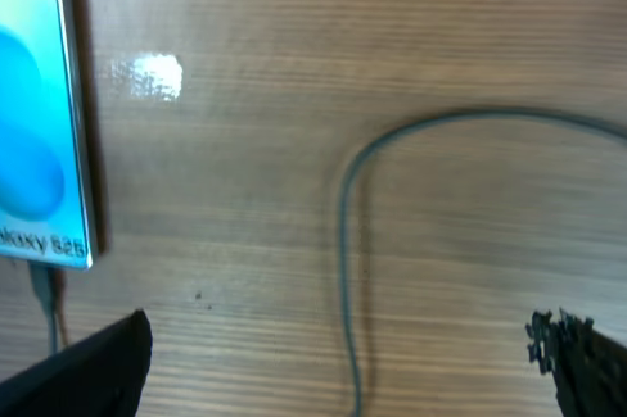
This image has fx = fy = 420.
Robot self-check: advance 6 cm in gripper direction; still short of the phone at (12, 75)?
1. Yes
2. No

1

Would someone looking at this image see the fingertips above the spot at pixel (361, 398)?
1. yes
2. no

1

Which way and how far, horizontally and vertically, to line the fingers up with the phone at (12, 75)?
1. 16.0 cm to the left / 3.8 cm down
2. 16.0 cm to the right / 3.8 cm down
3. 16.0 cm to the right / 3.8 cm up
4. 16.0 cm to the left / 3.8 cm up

4

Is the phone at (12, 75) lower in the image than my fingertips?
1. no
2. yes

1

